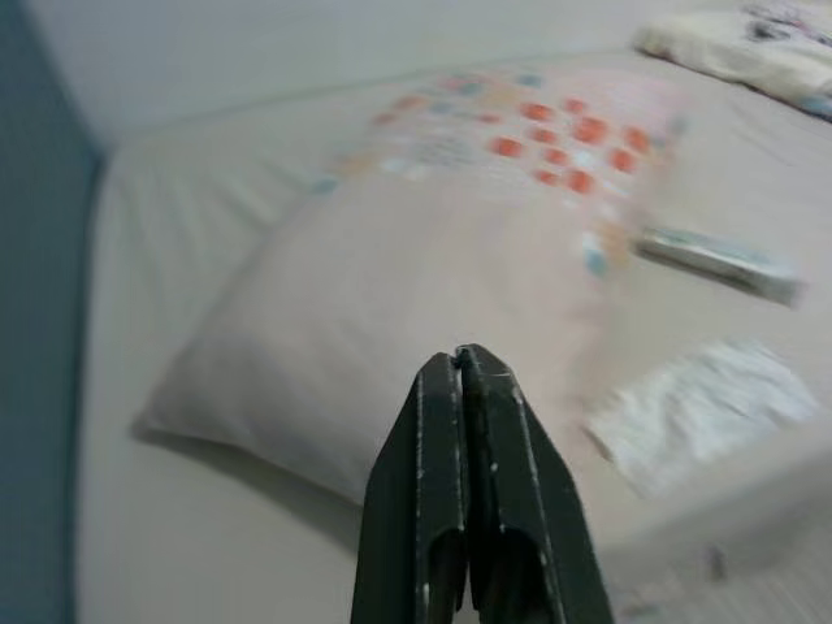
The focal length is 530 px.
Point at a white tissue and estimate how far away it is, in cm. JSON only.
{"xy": [726, 395], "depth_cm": 47.0}
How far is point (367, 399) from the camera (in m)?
0.384
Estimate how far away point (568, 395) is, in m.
0.418
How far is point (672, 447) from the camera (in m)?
0.451
